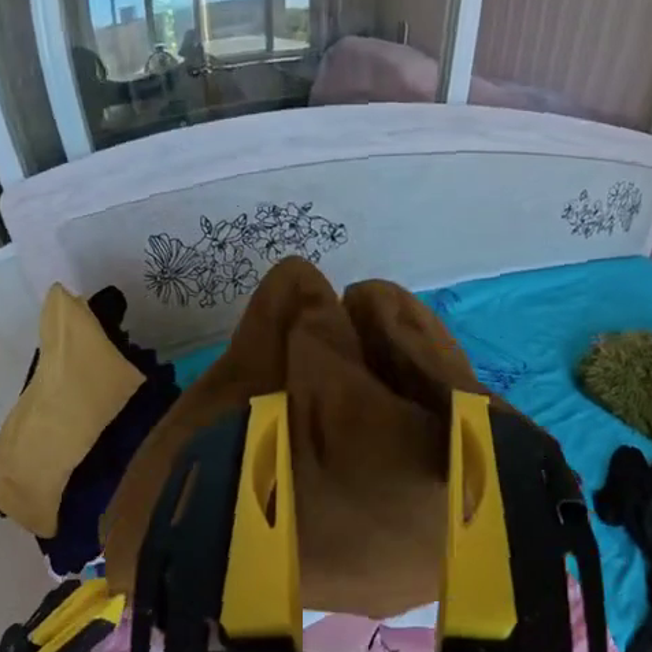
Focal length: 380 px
Input: Which is farther out, the point at column 454, row 117 or the turquoise sheet at column 560, row 314?
Output: The turquoise sheet at column 560, row 314.
Input: Is the point at column 569, row 214 less than 20in from the camera? (yes/no)
Output: No.
Input: depth from camera for the point at column 574, row 111
Roughly is fine.
Output: Roughly 36in.
Input: Camera distance of the point at column 592, row 84? Roughly is fine.
Output: Roughly 36in.
